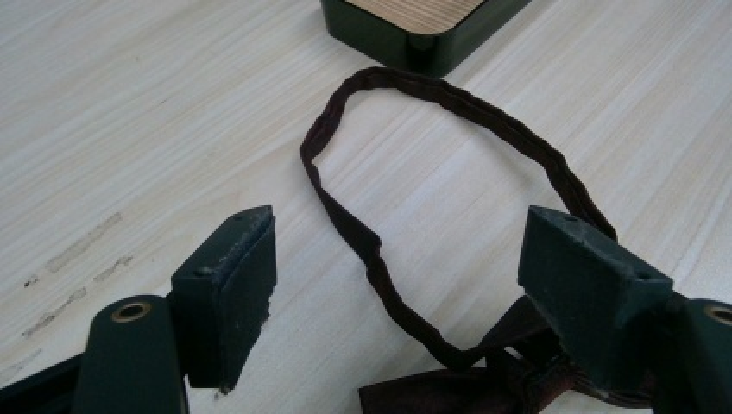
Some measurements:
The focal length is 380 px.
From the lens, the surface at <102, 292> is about 17 centimeters away.
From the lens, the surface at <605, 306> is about 7 centimeters away.
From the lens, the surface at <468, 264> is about 16 centimeters away.
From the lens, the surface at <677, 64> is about 20 centimeters away.
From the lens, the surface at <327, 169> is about 19 centimeters away.
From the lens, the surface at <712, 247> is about 15 centimeters away.
